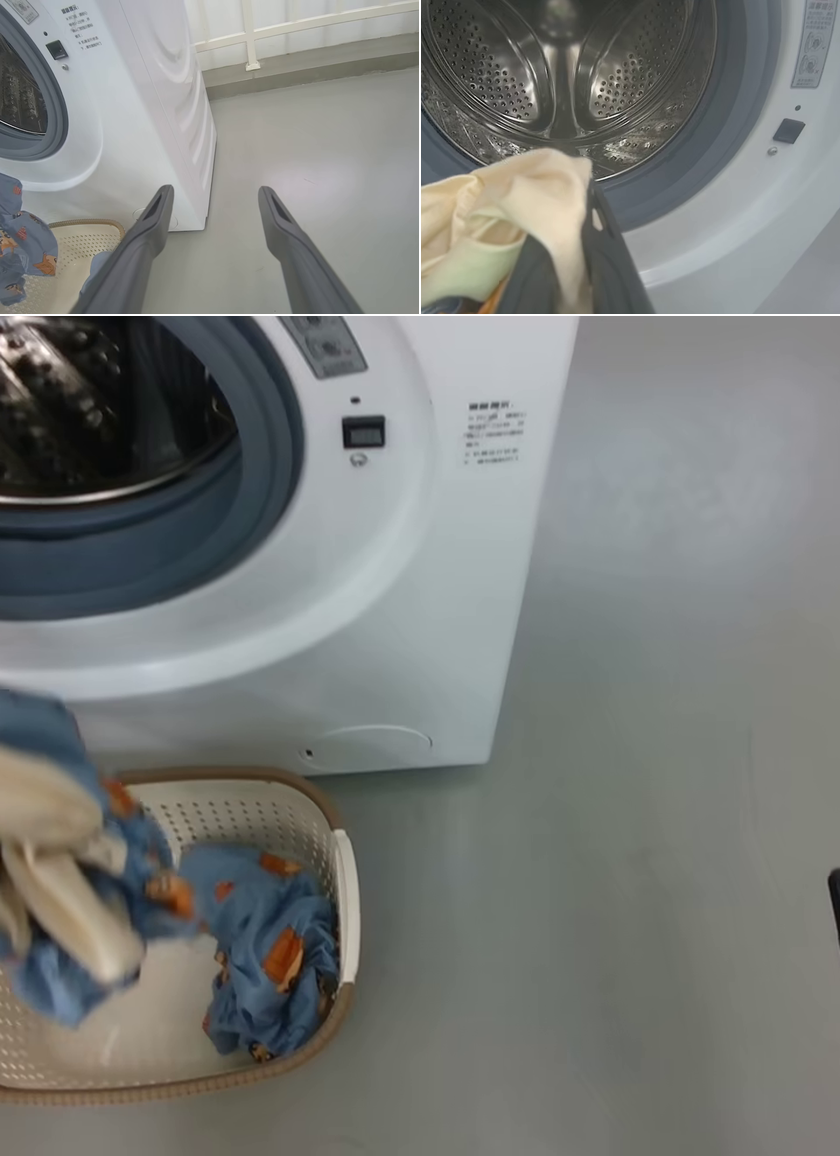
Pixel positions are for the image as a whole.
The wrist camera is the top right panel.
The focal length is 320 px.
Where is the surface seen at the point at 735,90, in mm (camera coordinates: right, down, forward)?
(89, -57, 288)

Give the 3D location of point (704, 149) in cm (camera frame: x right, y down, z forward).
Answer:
(6.8, -0.8, 32.0)

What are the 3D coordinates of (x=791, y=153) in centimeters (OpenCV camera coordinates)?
(15.1, -0.4, 33.0)

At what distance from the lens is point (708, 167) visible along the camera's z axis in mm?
322

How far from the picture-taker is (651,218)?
13.65 inches

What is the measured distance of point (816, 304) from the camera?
0.821 metres

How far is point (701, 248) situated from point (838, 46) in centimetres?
22.9

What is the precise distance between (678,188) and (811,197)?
13.2 cm

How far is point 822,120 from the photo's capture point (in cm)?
31.3

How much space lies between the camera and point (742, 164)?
0.330 metres

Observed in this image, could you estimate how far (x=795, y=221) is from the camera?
1.181ft

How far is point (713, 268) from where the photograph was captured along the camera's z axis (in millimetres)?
376

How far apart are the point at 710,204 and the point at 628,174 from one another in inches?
3.81

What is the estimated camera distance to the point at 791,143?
0.324 m

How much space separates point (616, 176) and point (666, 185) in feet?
0.259

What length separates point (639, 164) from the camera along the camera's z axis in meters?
0.393

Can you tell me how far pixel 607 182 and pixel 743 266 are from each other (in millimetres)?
174
